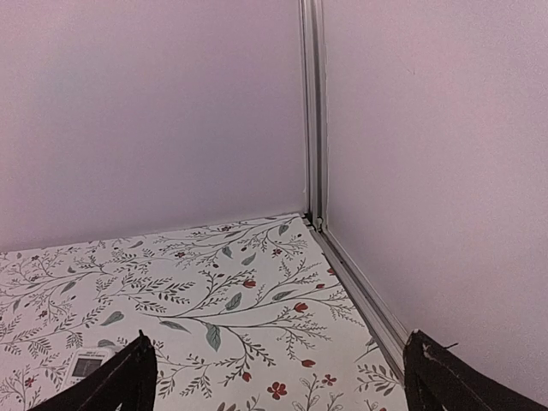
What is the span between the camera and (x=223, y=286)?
347 millimetres

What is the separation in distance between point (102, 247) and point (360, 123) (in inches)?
17.73

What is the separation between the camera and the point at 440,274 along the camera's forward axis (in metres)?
0.24

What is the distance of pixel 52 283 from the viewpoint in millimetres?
341

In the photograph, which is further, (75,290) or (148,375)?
(75,290)

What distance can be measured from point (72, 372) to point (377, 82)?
0.46 m

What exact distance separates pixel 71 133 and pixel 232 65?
29.0 cm

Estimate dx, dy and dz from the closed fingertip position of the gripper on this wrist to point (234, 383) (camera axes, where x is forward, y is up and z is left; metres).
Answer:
(0.129, -0.106, 0.037)

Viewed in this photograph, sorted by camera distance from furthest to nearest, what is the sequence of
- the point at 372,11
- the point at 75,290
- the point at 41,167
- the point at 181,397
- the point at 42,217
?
1. the point at 42,217
2. the point at 41,167
3. the point at 75,290
4. the point at 372,11
5. the point at 181,397

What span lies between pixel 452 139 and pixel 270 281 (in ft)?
0.85

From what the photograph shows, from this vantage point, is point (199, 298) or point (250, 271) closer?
point (199, 298)

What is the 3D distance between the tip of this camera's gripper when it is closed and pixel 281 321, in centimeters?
20.9

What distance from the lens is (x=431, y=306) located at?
0.25m

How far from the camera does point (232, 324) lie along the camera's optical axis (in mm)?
288

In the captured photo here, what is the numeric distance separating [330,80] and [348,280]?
0.30 m

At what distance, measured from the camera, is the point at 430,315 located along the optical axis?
25.3 cm

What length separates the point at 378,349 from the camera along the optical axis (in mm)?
244

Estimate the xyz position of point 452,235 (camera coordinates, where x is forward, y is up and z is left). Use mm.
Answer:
(221, -27, -154)

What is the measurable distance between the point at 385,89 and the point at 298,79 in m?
0.20

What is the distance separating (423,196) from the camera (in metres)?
0.26

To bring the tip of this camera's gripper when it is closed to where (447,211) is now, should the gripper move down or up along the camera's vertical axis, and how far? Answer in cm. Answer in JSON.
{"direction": "up", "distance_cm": 4.6}

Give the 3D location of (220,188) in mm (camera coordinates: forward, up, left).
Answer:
(497, 26, 94)

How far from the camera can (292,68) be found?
0.45 m

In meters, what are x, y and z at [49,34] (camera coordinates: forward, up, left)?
(0.318, 0.274, 0.366)

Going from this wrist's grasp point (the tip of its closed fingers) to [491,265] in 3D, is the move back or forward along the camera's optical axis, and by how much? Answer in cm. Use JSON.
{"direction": "forward", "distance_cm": 8.3}

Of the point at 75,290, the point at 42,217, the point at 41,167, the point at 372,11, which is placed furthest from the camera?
the point at 42,217
